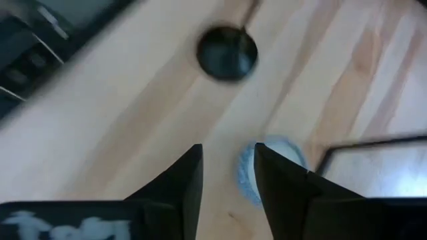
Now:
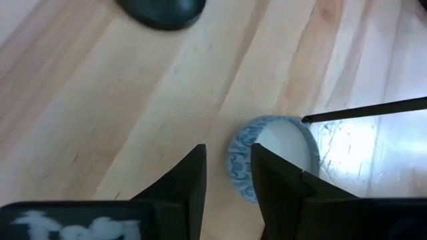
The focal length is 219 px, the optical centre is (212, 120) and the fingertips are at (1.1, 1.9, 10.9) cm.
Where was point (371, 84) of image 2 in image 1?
[410, 129]
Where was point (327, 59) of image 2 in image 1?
[358, 107]
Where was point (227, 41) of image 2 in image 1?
[270, 89]
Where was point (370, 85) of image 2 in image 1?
[409, 129]
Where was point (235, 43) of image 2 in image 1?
[277, 91]
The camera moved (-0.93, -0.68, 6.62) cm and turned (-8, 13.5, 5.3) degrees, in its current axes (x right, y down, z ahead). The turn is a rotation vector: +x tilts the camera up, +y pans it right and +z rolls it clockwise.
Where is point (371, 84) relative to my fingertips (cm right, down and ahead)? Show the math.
Same point in image 1: (410, 129)
Lens distortion: small
With the camera's turn undone = (410, 129) rotated by (8, -13.5, -5.3) degrees = (331, 86)
Parallax in x = 331 - 371 = -40 px
Pixels from centre = 331 - 212 = 119 px
Depth = (focal length * move right - pixels from centre * move ahead) / parallax = (219 * (-0.93) - 119 * 6.62) / (-40) = (-203.67 - 787.78) / (-40) = -991.45 / (-40) = 24.8 cm
Right of the camera ≈ 18.2 cm
Down from the camera ≈ -4.1 cm
Offset = (right, down, depth) - fingertips = (18.2, -4.1, 24.8) - (1.1, 1.9, 10.9) = (17.1, -6.0, 13.9) cm
Between the fingers? no
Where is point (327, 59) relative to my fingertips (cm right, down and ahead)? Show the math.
Same point in image 1: (358, 107)
Lens distortion: small
With the camera's turn undone = (358, 107) rotated by (8, -13.5, -5.3) degrees = (292, 69)
Parallax in x = 292 - 327 = -35 px
Pixels from centre = 292 - 212 = 80 px
Depth = (focal length * move right - pixels from centre * move ahead) / parallax = (219 * (-0.93) - 80 * 6.62) / (-35) = (-203.67 - 529.6) / (-35) = -733.27 / (-35) = 21.0 cm
Right of the camera = (x - centre x) * depth / focal length = (327 - 212) * 21.0 / 219 = 11.0 cm
Down from the camera = (y - centre y) * depth / focal length = (59 - 120) * 21.0 / 219 = -5.8 cm
Offset = (right, down, depth) - fingertips = (11.0, -5.8, 21.0) - (1.1, 1.9, 10.9) = (9.9, -7.7, 10.1) cm
Between the fingers? no
